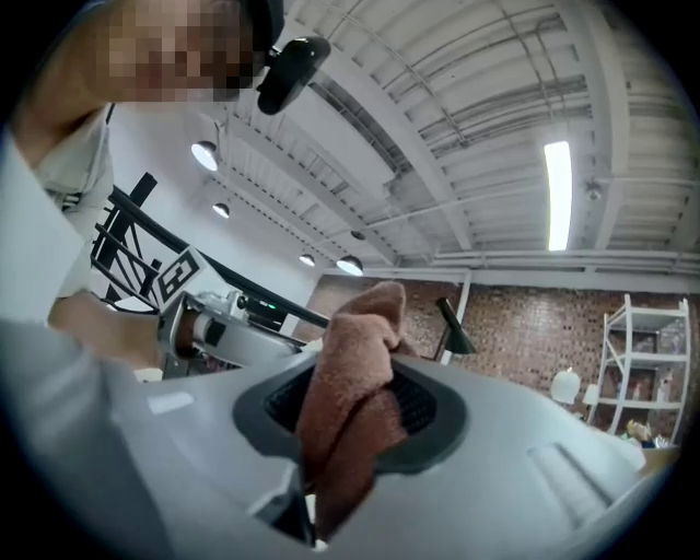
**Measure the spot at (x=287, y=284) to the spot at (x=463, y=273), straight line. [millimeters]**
5401 millimeters

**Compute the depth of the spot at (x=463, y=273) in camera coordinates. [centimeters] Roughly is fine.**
254 centimeters

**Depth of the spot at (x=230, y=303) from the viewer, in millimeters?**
167 millimeters

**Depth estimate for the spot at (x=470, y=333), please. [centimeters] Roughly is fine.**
206 centimeters

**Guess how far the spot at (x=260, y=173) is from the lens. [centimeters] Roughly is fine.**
320 centimeters

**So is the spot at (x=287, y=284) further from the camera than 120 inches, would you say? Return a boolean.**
True

